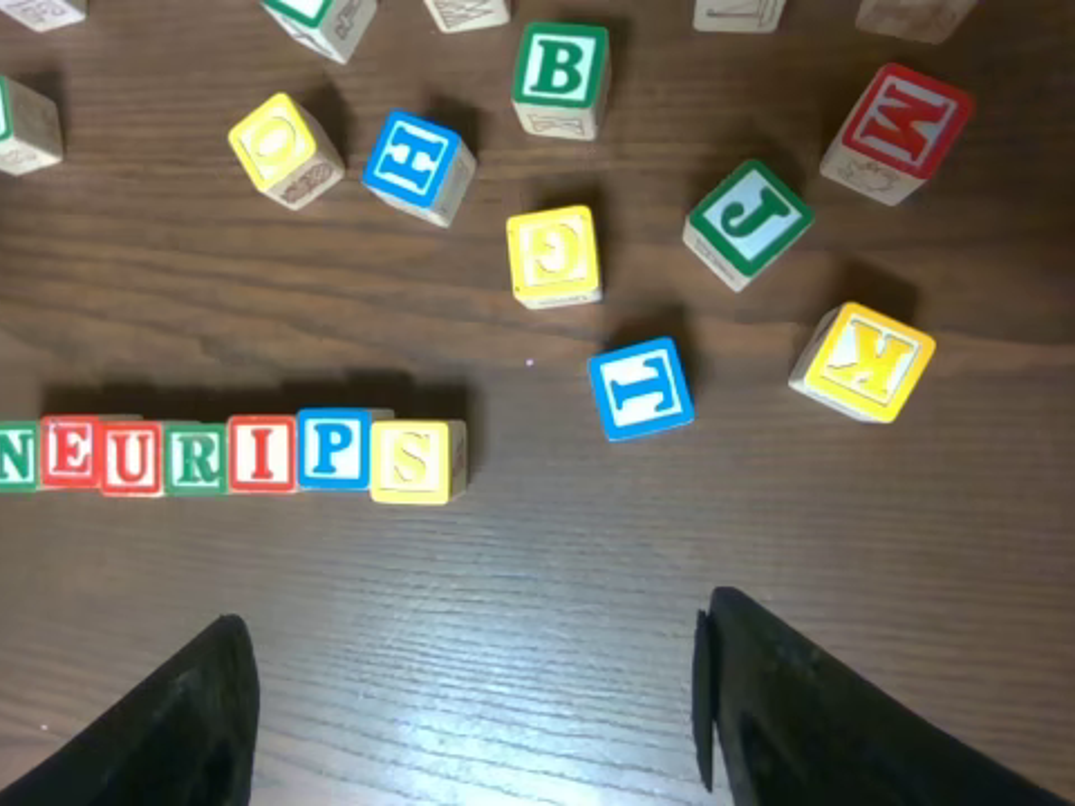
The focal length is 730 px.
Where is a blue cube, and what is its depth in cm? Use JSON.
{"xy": [417, 171], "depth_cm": 26.9}
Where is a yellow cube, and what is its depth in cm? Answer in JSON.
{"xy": [865, 357], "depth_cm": 23.1}
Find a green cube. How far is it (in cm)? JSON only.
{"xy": [751, 216], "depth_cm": 24.1}
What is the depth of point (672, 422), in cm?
24.5
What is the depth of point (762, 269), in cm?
24.3
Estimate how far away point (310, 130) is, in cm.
28.2
